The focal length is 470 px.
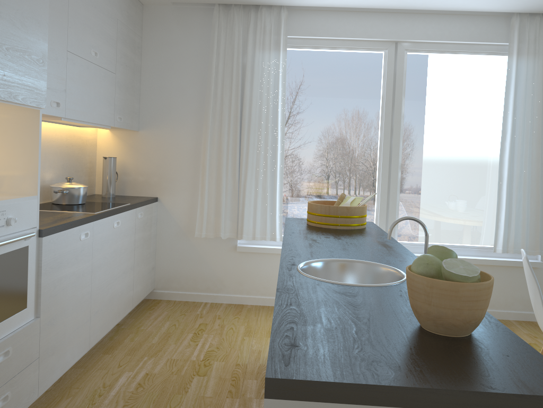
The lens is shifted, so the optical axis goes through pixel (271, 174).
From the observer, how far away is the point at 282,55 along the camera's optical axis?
4218 millimetres

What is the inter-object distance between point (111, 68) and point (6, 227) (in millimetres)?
1870

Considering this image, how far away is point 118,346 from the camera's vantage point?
3.28 metres

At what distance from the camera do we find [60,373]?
2.60 m

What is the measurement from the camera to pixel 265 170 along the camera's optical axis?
419 cm

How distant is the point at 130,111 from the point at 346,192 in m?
2.06

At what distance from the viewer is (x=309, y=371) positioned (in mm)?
900

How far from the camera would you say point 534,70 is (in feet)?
13.4

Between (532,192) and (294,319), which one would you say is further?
(532,192)

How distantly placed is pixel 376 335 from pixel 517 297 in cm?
376

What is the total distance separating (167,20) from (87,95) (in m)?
1.39

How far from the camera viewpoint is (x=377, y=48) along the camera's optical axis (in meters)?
4.27

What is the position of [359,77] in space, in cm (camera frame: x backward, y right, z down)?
(-432, 81, -89)

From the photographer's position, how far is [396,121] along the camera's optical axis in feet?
14.0

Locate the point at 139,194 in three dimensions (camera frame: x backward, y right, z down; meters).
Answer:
(-4.35, -1.22, 0.18)

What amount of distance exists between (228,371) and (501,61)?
352 cm

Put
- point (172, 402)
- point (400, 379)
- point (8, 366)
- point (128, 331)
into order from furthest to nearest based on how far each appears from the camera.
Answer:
point (128, 331), point (172, 402), point (8, 366), point (400, 379)

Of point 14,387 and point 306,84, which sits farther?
point 306,84

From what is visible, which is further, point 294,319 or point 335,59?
point 335,59

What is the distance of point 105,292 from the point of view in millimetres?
3191

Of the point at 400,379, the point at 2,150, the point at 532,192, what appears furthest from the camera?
the point at 532,192

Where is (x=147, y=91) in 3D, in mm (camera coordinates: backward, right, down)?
(-4317, -1144, -764)

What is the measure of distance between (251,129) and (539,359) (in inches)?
132
